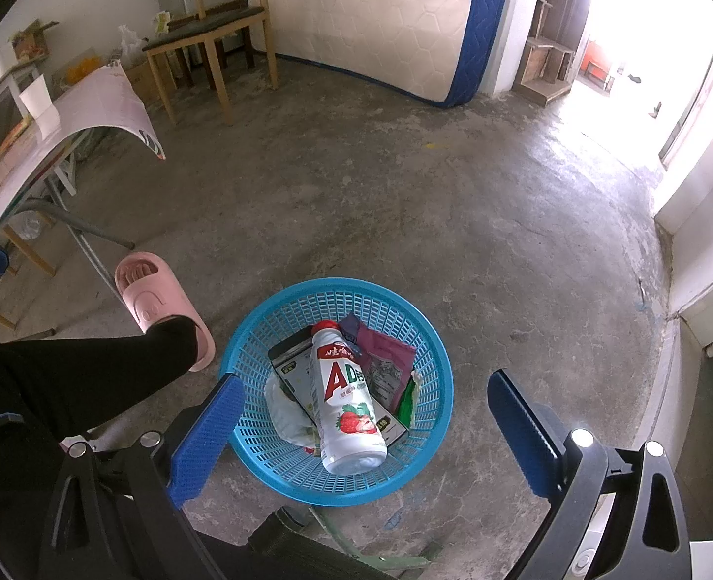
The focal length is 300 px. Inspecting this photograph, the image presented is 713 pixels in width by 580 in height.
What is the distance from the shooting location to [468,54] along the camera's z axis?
2.460 ft

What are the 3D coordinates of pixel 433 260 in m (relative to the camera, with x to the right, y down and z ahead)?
(0.166, -0.063, 0.637)

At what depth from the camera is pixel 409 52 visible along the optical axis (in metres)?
0.855

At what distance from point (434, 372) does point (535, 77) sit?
173.0cm

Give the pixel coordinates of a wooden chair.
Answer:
[209, 40]

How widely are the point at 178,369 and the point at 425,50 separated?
1.173 m

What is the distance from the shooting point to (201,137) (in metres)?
0.921

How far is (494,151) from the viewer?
843mm

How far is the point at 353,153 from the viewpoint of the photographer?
82.2 centimetres

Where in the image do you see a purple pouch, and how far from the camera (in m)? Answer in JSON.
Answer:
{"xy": [384, 360], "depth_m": 0.385}

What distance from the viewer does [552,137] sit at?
92.9 cm

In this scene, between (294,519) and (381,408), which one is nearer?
(294,519)

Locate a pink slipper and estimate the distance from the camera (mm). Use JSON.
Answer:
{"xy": [157, 302], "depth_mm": 438}

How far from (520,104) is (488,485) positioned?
1462 mm

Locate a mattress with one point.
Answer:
(381, 20)

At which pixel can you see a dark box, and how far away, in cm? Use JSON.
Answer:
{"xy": [288, 358], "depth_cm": 40.6}

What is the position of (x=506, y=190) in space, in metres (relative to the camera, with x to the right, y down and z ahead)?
(0.422, -0.280, 0.750)

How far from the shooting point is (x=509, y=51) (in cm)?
84.4

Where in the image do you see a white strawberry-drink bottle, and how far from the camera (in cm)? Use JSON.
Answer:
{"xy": [345, 404], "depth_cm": 29.2}

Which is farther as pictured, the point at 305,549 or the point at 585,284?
the point at 585,284

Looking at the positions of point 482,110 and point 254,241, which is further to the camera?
point 482,110

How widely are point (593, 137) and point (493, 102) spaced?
1.818 ft

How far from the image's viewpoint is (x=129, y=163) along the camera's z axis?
0.897m
